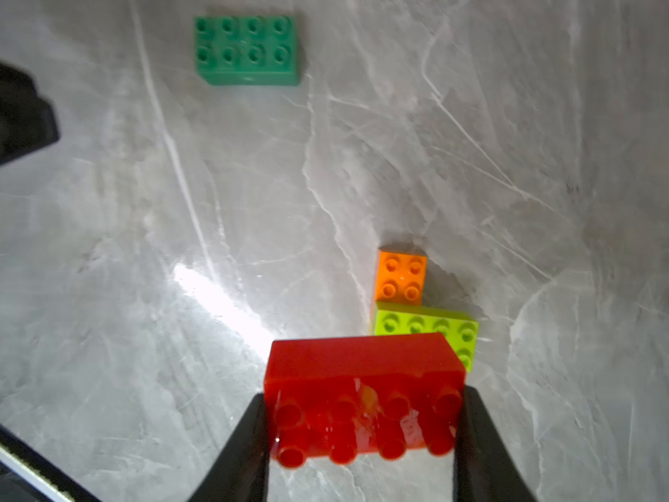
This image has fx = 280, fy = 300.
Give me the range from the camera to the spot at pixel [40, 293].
223 millimetres.

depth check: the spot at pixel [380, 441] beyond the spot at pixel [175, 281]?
Nope.

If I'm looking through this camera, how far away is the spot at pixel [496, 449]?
66 millimetres.

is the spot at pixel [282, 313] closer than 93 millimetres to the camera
Nope.

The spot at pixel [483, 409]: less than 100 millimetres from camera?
Yep.

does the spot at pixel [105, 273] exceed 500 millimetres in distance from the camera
Nope.

